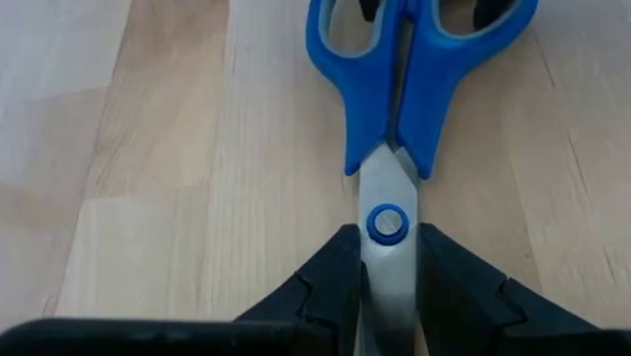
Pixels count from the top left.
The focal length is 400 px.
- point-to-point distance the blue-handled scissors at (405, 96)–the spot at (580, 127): 0.052 metres
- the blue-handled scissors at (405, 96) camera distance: 0.118 metres
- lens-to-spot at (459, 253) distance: 0.084 metres
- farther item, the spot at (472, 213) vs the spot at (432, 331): the spot at (472, 213)
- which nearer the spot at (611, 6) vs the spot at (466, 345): the spot at (466, 345)
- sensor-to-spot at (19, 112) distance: 0.168 metres
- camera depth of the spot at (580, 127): 0.112 metres
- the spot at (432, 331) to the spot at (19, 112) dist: 0.177 metres
